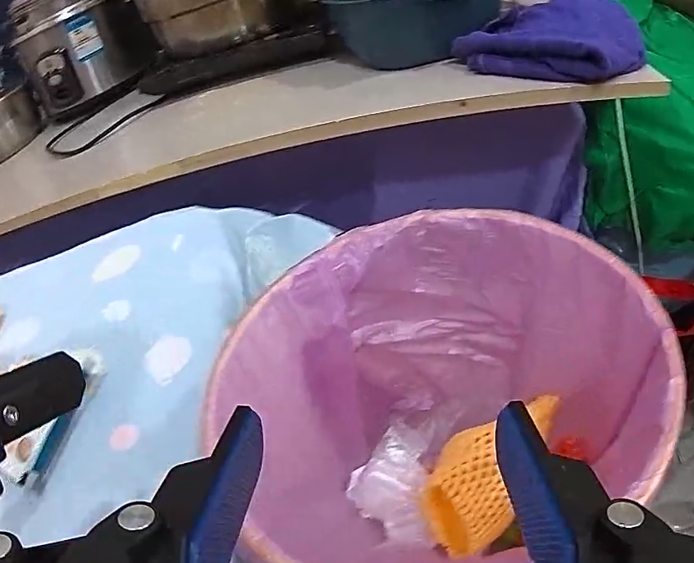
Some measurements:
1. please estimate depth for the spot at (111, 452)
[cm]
It's roughly 28 cm from the lens.
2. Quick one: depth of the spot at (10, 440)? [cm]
Estimated at 11 cm.
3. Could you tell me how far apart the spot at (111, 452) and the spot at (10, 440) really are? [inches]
The distance is about 7 in.
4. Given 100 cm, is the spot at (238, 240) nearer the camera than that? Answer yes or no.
yes
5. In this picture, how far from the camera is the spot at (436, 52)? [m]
Close to 0.51 m.
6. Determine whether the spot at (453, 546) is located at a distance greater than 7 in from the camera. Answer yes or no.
yes
